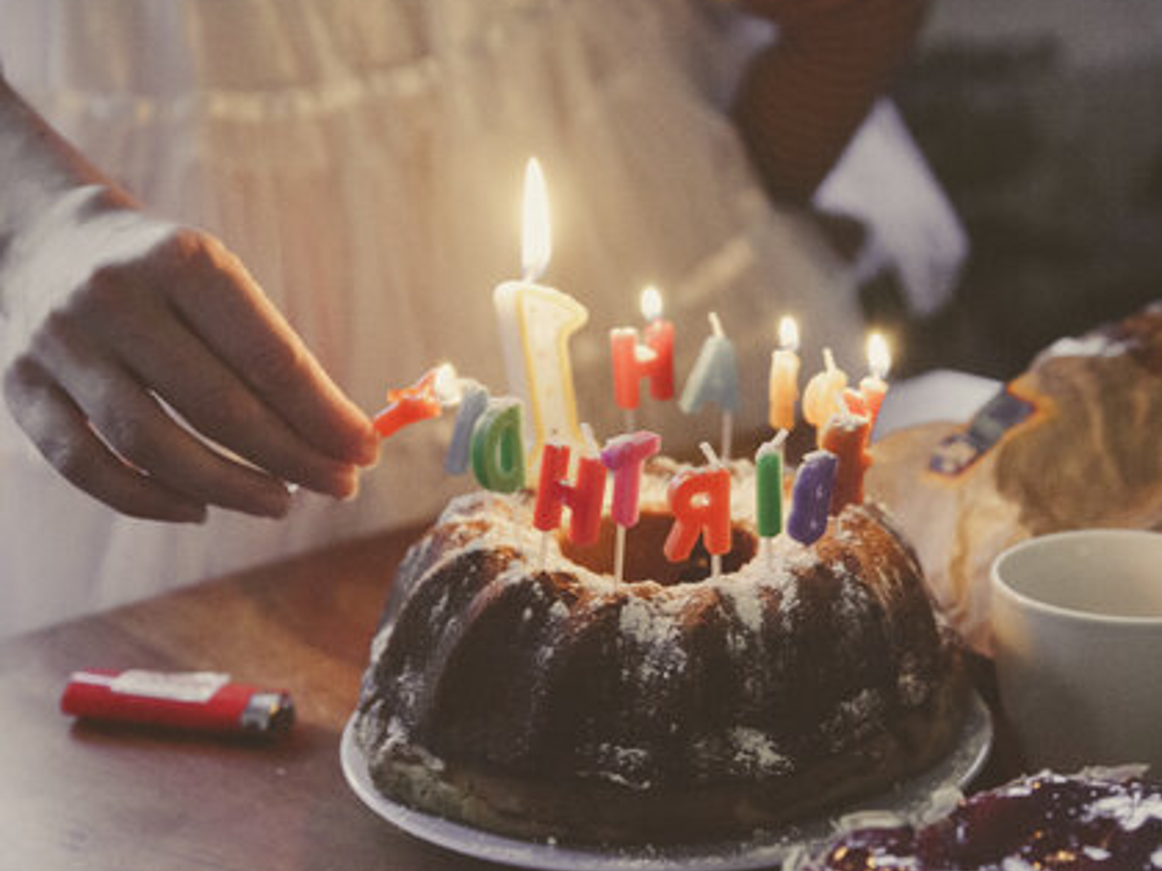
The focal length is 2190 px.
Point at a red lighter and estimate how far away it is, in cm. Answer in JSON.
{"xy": [178, 700], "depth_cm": 82.3}
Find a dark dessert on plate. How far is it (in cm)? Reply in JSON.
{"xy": [654, 676], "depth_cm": 72.0}
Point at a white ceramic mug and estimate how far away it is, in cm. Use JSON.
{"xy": [1135, 651], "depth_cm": 73.8}
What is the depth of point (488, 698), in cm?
73.2
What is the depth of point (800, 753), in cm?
72.1
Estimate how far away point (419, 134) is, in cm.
103.8
